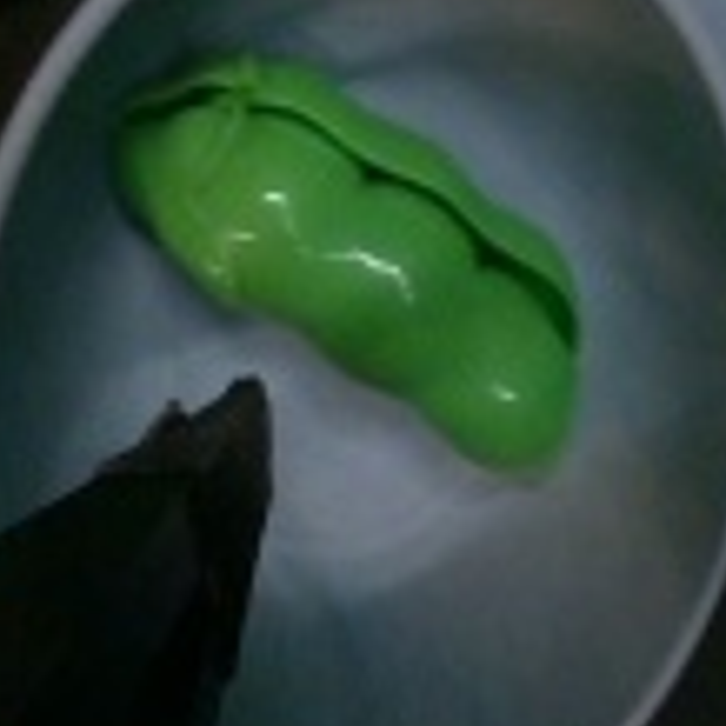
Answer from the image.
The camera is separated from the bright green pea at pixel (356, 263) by 0.174 meters.
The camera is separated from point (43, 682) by 0.082 meters.
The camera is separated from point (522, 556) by 0.218 meters.
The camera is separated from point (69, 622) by 0.090 meters.
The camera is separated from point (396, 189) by 0.175 meters.
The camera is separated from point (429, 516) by 0.219 meters.
